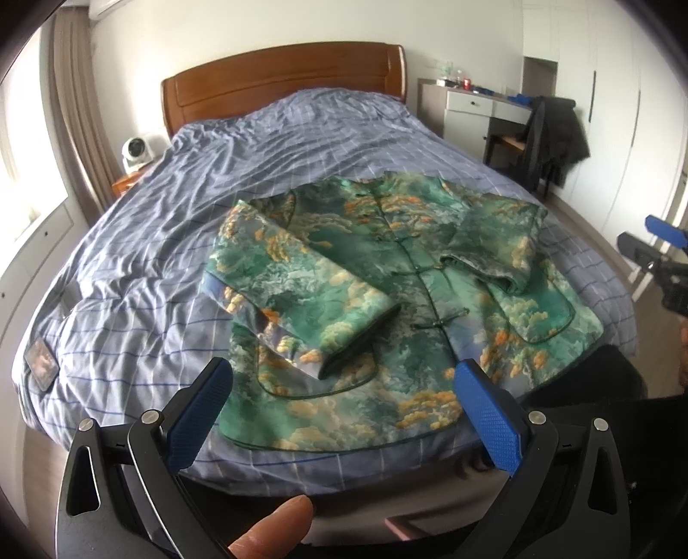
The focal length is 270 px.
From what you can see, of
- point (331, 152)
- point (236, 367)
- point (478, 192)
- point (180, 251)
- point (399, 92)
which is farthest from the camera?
point (399, 92)

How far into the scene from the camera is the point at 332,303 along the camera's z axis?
1.078ft

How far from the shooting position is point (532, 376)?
0.261 m

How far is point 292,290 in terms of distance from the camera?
0.348 meters

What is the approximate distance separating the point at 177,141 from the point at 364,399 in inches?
67.35

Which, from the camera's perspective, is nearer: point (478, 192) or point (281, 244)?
point (281, 244)

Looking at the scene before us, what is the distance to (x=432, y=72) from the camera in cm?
156.6

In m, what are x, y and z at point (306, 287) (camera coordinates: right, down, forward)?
(-0.047, 0.003, 0.350)

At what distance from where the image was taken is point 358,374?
0.922 feet

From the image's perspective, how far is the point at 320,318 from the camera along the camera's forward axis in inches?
12.23

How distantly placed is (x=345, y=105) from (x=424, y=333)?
1.526 metres

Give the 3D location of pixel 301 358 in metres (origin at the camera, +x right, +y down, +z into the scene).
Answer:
(-0.044, 0.079, 0.277)

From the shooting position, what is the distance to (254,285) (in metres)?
0.352

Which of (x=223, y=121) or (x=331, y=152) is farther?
(x=223, y=121)

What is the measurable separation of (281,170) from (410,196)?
43.0 cm

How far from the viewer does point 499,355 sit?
288 millimetres

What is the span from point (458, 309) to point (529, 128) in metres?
2.003

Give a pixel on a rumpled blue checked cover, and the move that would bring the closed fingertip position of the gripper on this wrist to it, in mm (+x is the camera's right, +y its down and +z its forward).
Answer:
(181, 241), offset (-361, -134, 383)

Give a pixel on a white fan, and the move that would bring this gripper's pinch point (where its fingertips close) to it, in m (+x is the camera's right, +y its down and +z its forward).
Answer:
(133, 153), offset (-1.651, -1.085, 1.289)
